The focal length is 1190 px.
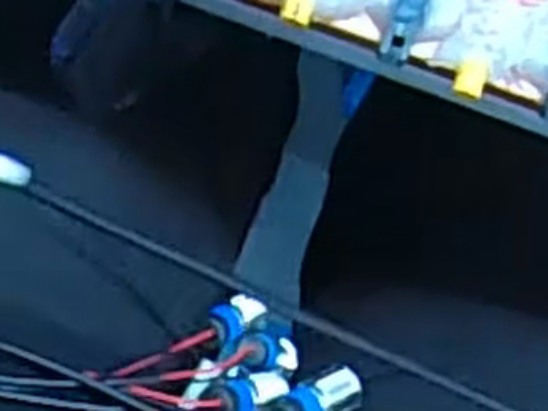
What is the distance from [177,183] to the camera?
453 mm

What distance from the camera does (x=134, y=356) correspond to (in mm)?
440

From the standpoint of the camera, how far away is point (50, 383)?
41.1 cm

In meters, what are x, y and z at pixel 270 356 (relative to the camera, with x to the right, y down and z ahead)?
(-0.001, 0.061, 0.479)

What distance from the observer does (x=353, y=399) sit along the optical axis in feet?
1.528

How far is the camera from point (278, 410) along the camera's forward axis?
45.1 centimetres

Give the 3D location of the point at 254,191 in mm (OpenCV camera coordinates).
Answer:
(-8, -6, 510)

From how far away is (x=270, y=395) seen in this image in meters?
0.459

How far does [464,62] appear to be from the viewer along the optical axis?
0.932ft

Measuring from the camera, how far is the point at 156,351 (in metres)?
0.447

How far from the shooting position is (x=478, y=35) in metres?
0.284

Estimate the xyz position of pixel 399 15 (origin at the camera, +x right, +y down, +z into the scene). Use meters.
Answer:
(0.030, -0.046, 0.283)
